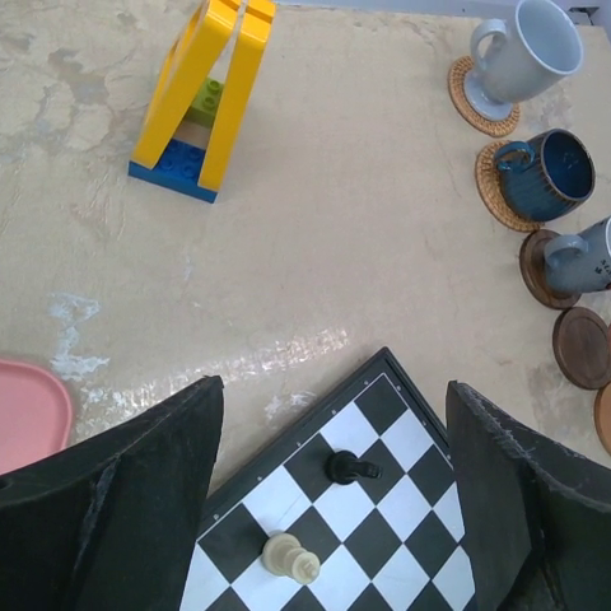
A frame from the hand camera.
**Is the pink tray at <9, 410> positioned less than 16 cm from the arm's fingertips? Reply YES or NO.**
NO

